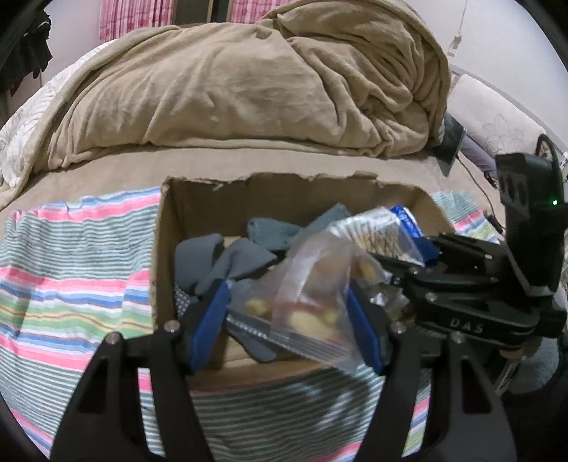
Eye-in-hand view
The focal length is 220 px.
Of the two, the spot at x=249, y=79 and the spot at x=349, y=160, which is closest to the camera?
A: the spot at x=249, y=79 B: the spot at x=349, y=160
A: the spot at x=249, y=79
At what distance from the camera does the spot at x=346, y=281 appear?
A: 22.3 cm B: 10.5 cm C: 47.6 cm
B: 10.5 cm
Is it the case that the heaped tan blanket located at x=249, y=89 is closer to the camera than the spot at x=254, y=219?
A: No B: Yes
A: No
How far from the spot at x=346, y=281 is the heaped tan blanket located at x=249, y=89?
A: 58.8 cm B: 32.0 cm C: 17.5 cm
B: 32.0 cm
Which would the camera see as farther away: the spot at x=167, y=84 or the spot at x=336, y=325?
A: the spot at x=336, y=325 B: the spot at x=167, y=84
B: the spot at x=167, y=84
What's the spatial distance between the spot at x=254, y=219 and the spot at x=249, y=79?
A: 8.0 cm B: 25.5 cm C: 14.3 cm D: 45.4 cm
B: 25.5 cm
